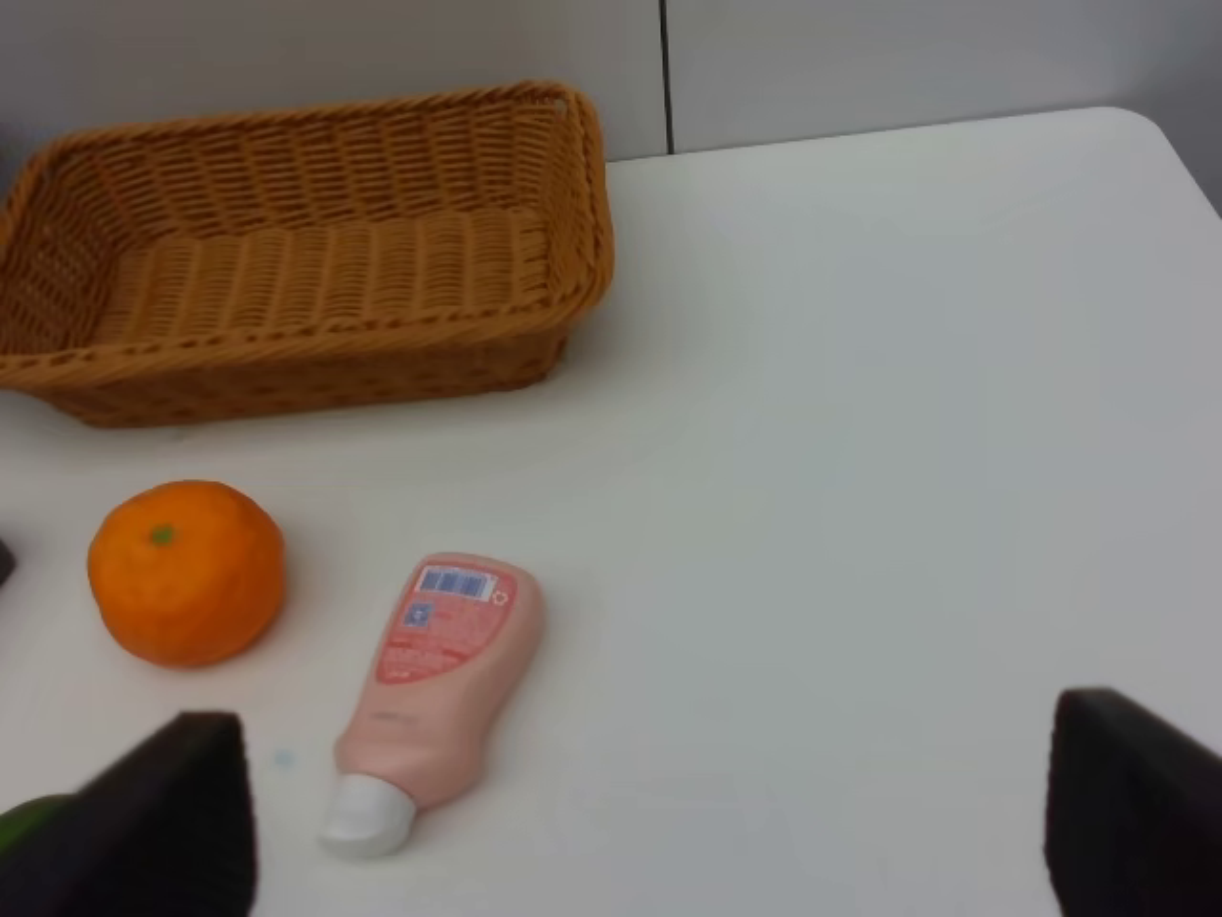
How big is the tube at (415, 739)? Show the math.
Physical size ≈ 10.8 cm
Edge pixels: (362, 857), (496, 563)
Size in pixels = sqrt((496 - 362)^2 + (857 - 563)^2) = 323 px
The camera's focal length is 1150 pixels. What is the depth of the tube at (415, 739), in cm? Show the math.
Distance = focal length * physical size / size in pixels = 1150 * 10.8 / 323 = 38.5 cm
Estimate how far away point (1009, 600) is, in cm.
40.7
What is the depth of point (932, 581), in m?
0.416
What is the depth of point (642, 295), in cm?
54.6
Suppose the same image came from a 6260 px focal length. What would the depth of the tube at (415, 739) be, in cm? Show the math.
Distance = focal length * physical size / size in pixels = 6260 * 10.8 / 323 = 209.3 cm
